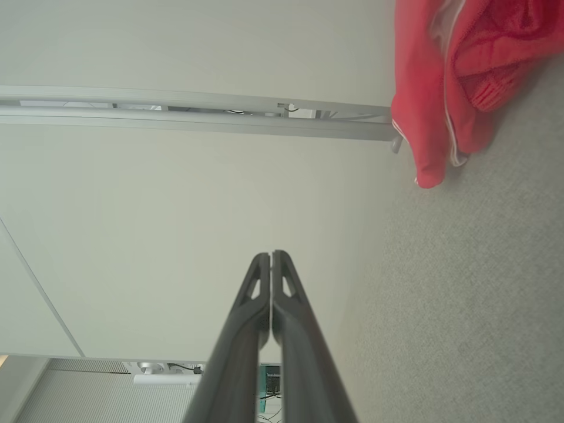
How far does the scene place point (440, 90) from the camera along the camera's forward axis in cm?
18.3

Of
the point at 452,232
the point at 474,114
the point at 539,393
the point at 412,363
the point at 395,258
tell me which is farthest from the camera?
the point at 395,258

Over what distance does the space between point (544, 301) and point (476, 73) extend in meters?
0.13

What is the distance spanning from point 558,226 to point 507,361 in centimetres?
8.4

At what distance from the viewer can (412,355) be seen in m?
0.28

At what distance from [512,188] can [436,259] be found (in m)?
0.09

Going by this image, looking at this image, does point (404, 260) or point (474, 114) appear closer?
point (474, 114)

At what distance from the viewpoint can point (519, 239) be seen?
170 mm

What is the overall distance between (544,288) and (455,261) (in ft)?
0.24

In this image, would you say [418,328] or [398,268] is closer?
[418,328]

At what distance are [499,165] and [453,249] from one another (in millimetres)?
72

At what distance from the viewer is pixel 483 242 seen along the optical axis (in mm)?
198

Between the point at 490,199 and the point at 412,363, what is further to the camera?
the point at 412,363

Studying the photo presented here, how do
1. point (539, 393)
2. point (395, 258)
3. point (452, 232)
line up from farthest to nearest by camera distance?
point (395, 258)
point (452, 232)
point (539, 393)

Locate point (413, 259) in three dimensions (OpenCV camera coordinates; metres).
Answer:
(0.130, 0.048, 0.291)

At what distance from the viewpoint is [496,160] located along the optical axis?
192 mm

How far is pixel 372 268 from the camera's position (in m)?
0.41

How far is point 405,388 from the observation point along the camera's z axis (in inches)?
11.43

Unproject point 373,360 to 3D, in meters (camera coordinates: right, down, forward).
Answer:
(0.119, 0.194, 0.381)

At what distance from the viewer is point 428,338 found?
25.4 cm

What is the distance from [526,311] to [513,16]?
15.5 centimetres

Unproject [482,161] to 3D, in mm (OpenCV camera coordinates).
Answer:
(139, -35, 205)

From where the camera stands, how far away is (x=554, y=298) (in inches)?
5.76
